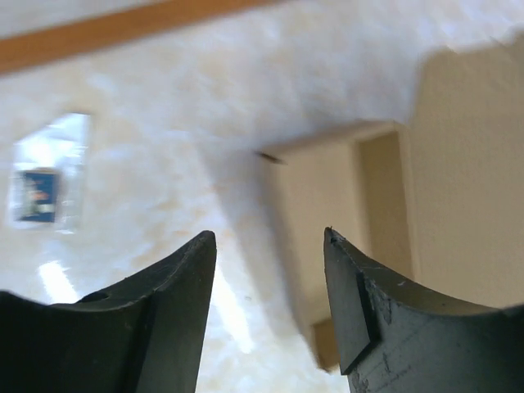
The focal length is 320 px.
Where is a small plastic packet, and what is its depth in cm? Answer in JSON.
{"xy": [44, 200], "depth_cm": 24.5}
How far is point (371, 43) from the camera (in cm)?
31.1
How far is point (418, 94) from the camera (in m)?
0.208
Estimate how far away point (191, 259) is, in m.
0.106
